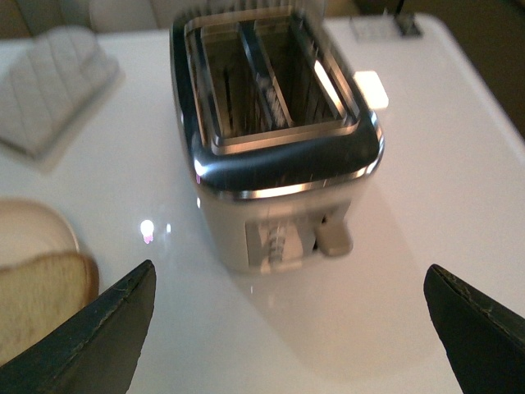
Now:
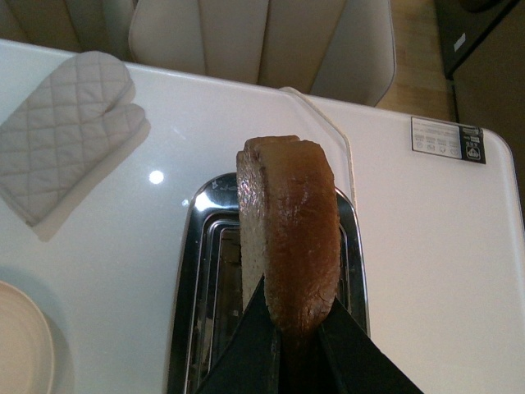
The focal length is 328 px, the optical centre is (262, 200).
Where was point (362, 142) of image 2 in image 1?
hidden
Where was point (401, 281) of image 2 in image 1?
[384, 130]
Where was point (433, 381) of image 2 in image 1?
[441, 194]
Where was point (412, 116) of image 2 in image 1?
[351, 17]
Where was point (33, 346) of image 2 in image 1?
[56, 248]
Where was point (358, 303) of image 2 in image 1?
[331, 47]
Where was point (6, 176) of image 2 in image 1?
[2, 121]
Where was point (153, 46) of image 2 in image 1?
[113, 20]
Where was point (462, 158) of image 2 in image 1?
[404, 36]
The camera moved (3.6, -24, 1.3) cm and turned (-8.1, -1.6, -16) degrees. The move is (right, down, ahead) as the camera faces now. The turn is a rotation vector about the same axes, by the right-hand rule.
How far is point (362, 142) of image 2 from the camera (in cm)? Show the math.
Same point in image 1: hidden, so can't triangulate
Depth ≈ 55.4 cm
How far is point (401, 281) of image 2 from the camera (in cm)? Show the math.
Same point in image 1: (384, 130)
Lens distortion: small
With the camera's turn undone = (384, 130) rotated by (8.1, 1.6, 16) degrees = (421, 119)
Shift in y = 119 − 281 = -162 px
Pixels from centre = 119 − 200 = -81 px
Depth = (focal length × move down − pixels from centre × move ahead) / shift = (328 × (-24) − (-81) × 1.3) / (-162) = (-7872 − (-105.3)) / (-162) = -7766.7 / (-162) = 47.9 cm
